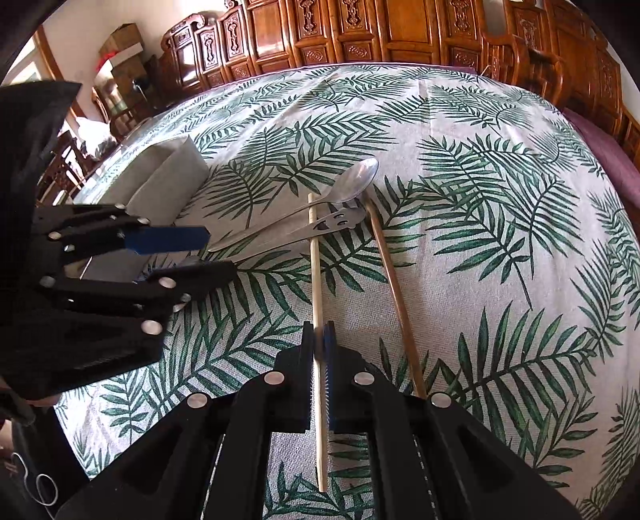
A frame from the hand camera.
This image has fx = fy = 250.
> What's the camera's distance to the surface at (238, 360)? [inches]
5.2 in
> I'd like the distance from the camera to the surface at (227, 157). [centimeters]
26.3 cm
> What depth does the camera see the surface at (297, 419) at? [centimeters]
6.4 cm
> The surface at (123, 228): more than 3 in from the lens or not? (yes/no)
yes
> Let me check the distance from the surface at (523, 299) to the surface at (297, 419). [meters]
0.141 m
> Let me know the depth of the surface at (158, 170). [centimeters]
18.2 cm
